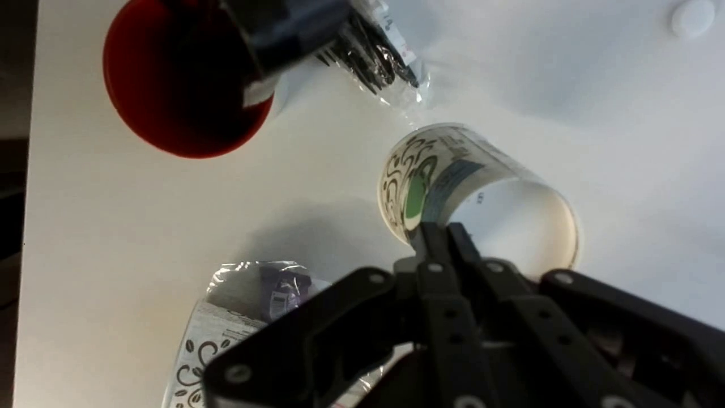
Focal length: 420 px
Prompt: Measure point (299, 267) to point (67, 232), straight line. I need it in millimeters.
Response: 195

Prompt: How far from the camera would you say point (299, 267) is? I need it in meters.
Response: 0.36

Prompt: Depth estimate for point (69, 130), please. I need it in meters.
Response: 0.33

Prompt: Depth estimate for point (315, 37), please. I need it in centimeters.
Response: 10

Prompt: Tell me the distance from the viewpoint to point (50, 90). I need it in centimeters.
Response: 32

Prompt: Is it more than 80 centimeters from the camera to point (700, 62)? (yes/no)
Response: No.

